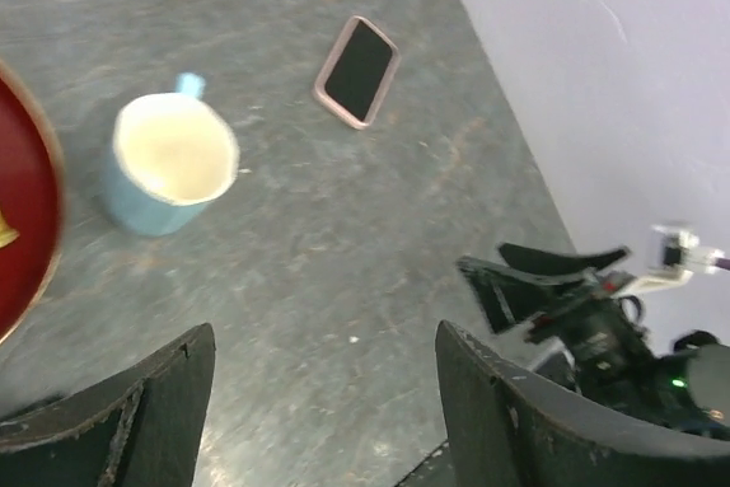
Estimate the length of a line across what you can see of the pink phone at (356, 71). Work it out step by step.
Actual span ≈ 8.6 cm
Opposite edges: (327, 57), (388, 87)
Span in pixels = √((388 − 327)² + (87 − 57)²) = 68 px
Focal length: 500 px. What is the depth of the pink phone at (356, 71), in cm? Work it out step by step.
Depth = focal length × actual span / span in pixels = 500 × 8.6 / 68 = 63.2 cm
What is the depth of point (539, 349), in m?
0.68
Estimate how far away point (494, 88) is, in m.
0.78
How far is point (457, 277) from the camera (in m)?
0.63
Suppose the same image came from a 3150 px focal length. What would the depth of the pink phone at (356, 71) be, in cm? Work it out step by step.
Depth = focal length × actual span / span in pixels = 3150 × 8.6 / 68 = 398.4 cm
